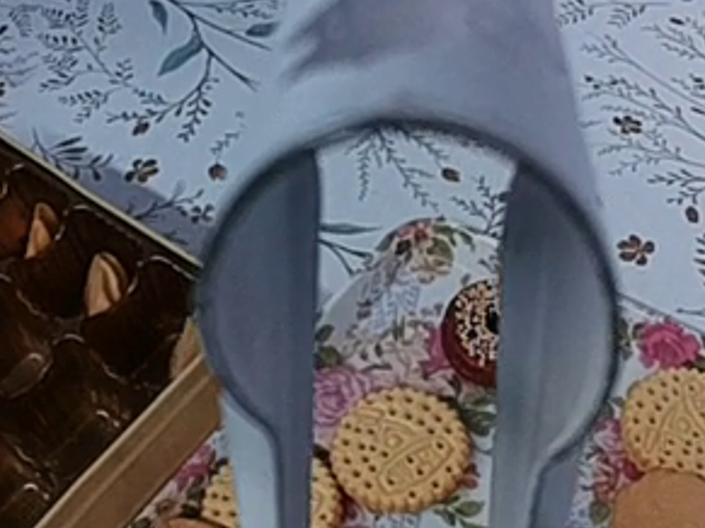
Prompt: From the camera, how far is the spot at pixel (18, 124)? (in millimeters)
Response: 425 millimeters

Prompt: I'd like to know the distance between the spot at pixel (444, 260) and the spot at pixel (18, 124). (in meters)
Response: 0.247 meters

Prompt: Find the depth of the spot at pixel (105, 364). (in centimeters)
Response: 27.7 centimeters

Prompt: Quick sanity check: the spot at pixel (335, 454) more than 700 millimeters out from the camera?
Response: no

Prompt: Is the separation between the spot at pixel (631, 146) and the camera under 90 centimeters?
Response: yes

